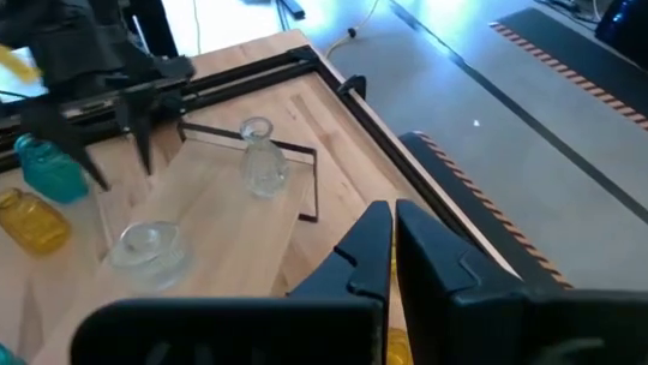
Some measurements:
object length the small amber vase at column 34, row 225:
113mm
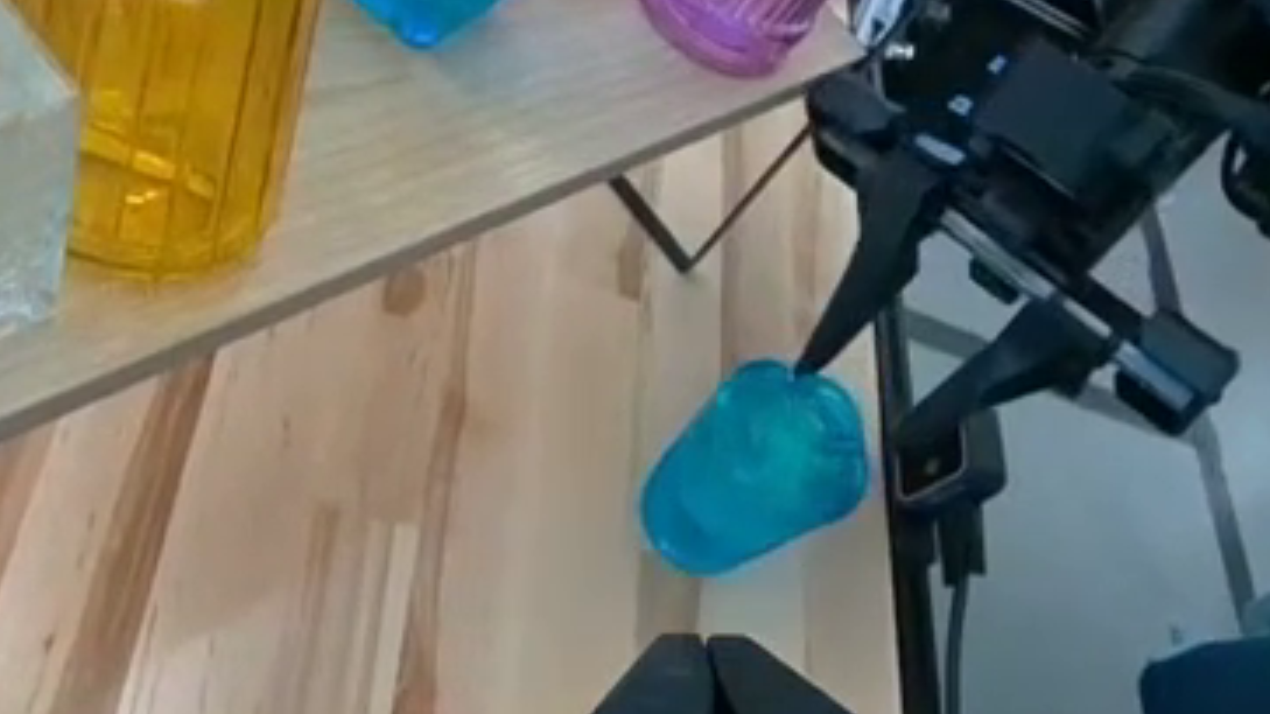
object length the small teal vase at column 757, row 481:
101mm
